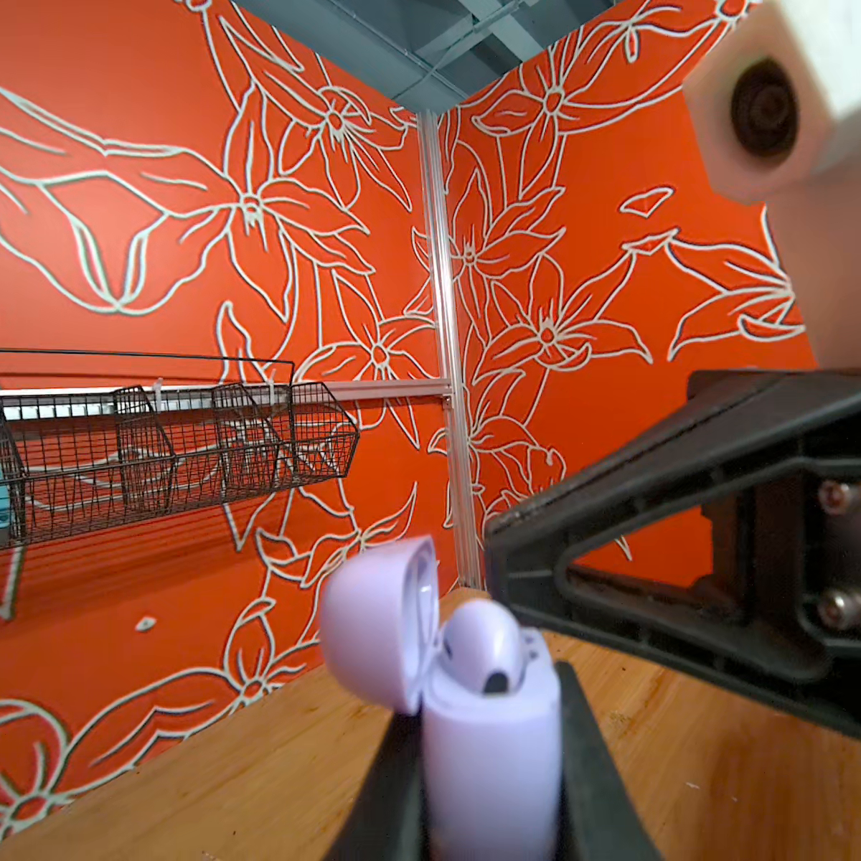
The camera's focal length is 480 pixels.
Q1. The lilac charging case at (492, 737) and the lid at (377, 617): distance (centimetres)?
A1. about 2.1 centimetres

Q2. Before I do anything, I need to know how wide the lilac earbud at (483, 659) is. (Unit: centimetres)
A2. about 1.3 centimetres

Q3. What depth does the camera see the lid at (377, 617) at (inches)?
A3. about 2.7 inches

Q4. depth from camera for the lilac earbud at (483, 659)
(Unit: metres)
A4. about 0.069 metres

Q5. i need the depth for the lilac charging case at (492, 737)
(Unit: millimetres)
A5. about 62 millimetres

